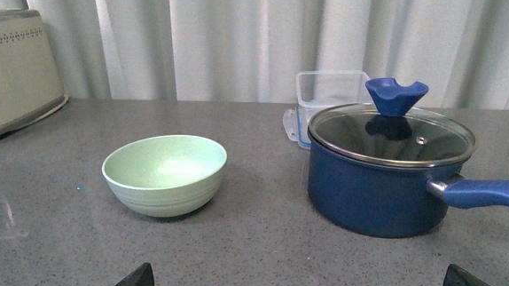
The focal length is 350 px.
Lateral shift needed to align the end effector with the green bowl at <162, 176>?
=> Left by 0.136 metres.
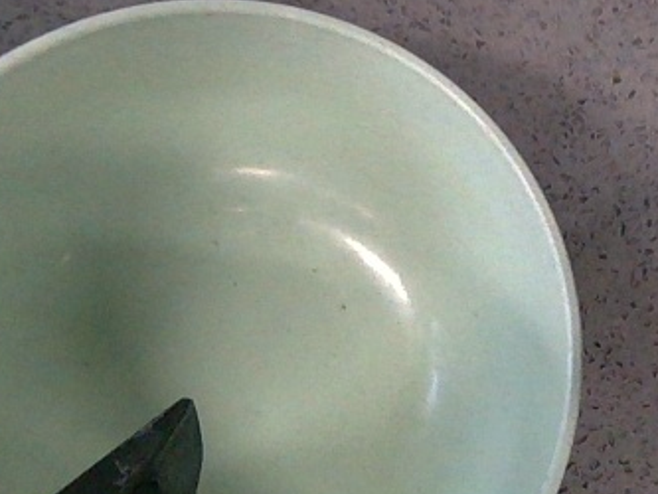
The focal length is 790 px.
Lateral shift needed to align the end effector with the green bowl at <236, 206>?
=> Left by 0.058 metres.
